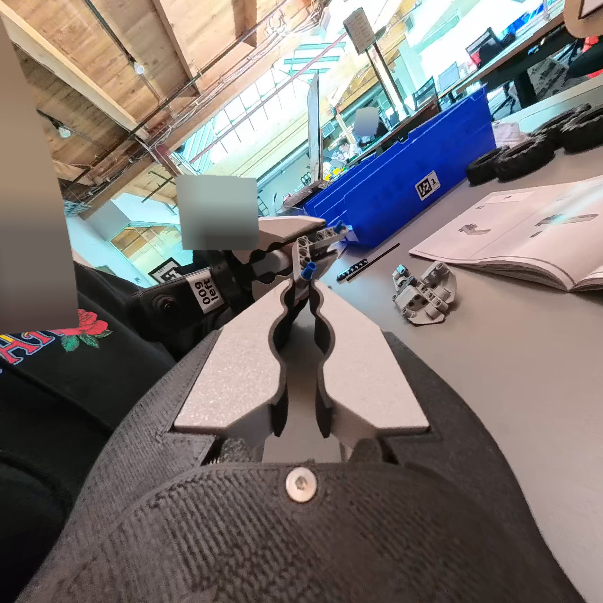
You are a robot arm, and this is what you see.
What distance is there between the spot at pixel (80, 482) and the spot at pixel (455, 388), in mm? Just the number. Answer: 261
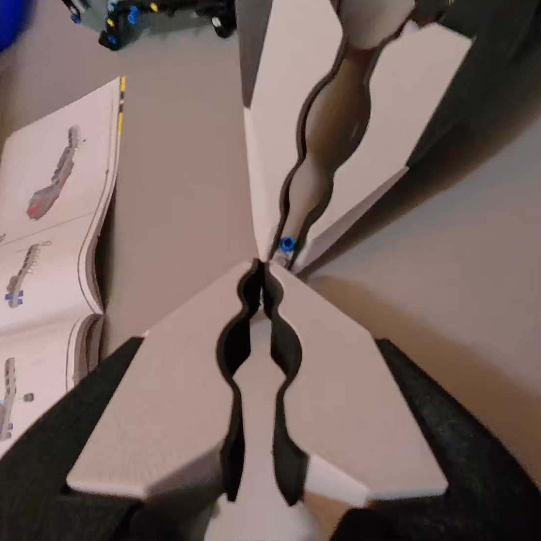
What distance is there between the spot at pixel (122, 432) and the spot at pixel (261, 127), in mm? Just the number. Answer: 119
